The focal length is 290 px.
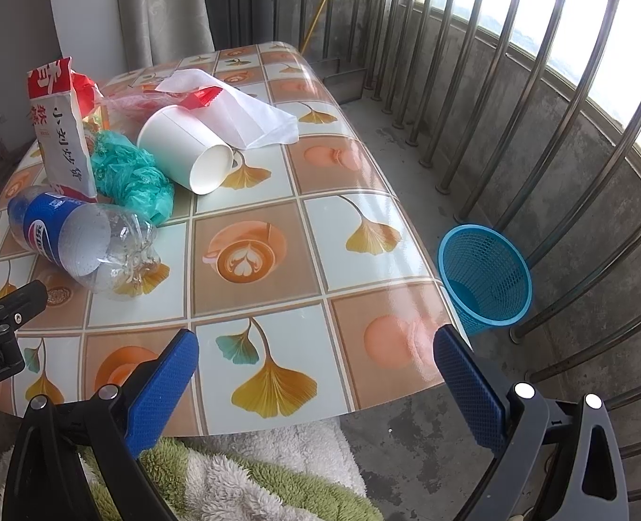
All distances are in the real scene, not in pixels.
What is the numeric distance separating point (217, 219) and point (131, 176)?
3.44 inches

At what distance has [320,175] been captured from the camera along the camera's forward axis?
0.272 m

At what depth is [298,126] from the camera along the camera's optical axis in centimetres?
32.3

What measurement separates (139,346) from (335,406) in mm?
141

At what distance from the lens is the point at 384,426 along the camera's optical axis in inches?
21.79

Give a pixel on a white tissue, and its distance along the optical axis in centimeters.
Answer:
[242, 113], 27.3 centimeters

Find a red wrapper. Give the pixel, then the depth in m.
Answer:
[202,97], 0.234 m

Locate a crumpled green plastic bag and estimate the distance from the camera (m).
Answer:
[133, 175], 0.200 m

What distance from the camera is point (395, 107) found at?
1272 mm

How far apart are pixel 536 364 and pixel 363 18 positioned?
189.9 centimetres

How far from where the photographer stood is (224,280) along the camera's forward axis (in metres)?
0.205

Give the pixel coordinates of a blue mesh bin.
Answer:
(487, 279)

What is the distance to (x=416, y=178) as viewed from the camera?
3.420 feet

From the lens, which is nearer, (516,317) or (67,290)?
(67,290)

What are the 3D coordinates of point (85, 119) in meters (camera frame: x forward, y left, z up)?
(0.186, 0.229, 0.136)

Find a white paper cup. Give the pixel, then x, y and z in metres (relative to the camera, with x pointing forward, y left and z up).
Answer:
(185, 151), at (0.222, 0.119, 0.095)

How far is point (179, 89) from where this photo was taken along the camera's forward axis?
0.232 m

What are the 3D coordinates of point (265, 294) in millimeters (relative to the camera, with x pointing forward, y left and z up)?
(200, 38, -24)

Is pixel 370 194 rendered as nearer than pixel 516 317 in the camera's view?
Yes

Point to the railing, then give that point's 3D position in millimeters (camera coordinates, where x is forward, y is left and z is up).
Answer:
(514, 122), at (591, -534, 370)

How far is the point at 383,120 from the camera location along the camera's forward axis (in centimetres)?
127.8

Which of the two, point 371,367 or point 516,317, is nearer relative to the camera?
point 371,367

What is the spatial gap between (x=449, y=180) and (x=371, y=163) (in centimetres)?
81.6
